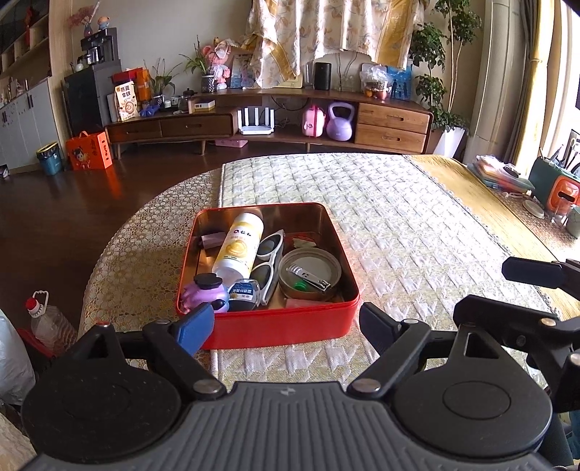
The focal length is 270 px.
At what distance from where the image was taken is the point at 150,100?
6.037 ft

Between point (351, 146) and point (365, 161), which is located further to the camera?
point (351, 146)

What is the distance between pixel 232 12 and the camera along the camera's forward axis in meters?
1.429

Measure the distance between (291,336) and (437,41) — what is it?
77.63 inches

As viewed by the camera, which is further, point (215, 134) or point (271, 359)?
point (215, 134)

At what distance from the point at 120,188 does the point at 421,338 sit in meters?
1.971

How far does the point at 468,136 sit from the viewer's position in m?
1.581

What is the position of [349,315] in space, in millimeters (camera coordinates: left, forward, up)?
(-63, 261, -74)

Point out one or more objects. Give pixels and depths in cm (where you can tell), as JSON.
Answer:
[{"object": "quilted cover", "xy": [399, 217], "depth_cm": 47.4}, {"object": "plastic bottle", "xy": [47, 322]}, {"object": "nail clipper", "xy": [308, 277], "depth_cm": 30.7}, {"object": "purple toy", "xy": [203, 295], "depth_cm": 25.1}, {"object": "yellow cloth", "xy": [471, 196], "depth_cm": 56.5}, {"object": "red tin box", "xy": [276, 332], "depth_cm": 26.1}]

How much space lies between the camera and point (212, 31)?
1.536m

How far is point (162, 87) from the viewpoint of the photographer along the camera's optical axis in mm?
1849

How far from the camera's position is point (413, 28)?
1252mm

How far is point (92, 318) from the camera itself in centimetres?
29.1

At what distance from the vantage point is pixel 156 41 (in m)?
1.589

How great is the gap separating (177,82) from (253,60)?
0.697 metres

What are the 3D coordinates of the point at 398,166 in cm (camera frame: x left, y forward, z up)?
(-29.6, 66.0, 19.9)

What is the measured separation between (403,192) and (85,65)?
2.652 metres

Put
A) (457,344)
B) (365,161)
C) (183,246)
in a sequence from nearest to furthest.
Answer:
(457,344) → (183,246) → (365,161)
